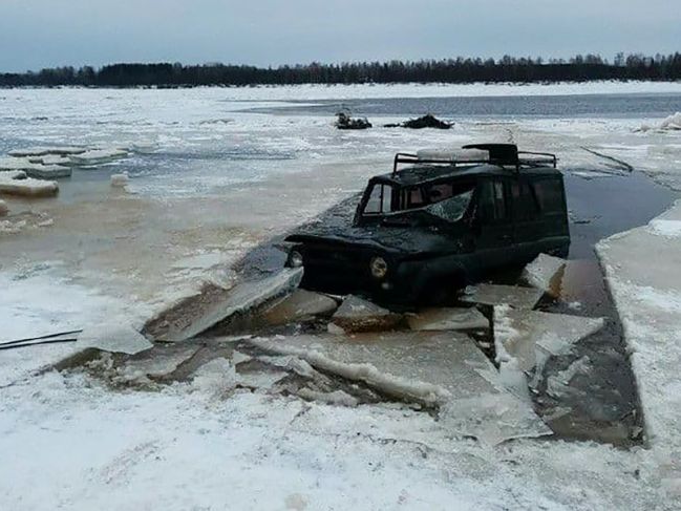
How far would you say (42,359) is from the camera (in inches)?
250

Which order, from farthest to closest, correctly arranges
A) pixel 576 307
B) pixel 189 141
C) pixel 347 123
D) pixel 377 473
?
pixel 347 123 > pixel 189 141 > pixel 576 307 > pixel 377 473

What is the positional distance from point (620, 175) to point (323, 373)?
614 inches

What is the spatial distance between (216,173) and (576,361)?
14590mm

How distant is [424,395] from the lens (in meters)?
5.65

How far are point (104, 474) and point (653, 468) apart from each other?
340cm

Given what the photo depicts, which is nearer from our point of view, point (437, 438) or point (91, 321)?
point (437, 438)

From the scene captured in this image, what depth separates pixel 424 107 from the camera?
62.1 meters

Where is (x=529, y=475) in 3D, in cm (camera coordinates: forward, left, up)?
(447, -115, -134)

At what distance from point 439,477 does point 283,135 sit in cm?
2924

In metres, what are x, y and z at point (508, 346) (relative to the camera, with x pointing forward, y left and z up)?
(6.74, -1.54, -0.84)

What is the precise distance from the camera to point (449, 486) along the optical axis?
4.34m

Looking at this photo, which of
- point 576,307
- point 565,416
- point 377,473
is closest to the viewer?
point 377,473

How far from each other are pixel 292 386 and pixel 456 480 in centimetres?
182

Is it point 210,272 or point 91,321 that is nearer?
point 91,321

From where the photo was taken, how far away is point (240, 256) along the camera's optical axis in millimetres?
10413

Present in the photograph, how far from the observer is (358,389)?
5.83 metres

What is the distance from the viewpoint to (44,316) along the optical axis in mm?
7568

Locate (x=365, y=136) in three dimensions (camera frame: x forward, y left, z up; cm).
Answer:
(3191, -110, 516)

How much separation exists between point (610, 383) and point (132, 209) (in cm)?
1038

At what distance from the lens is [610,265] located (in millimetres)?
9682

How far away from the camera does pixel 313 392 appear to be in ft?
18.7

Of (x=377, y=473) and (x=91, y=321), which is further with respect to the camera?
(x=91, y=321)
